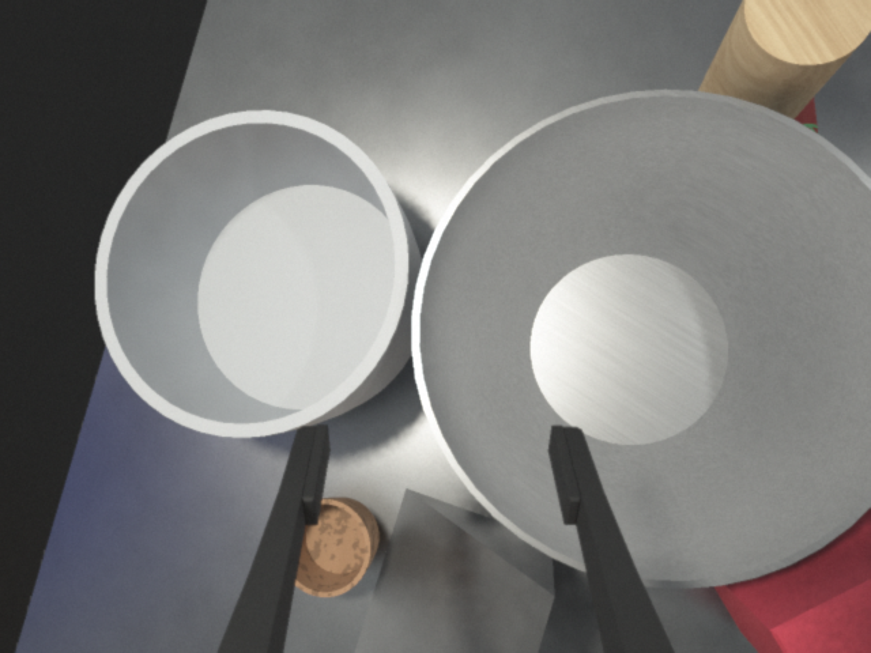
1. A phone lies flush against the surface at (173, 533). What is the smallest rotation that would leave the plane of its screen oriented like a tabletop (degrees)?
0
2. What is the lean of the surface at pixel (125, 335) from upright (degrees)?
1
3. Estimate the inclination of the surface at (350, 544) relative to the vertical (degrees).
90
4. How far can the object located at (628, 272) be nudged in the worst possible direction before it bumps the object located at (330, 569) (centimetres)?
5.2
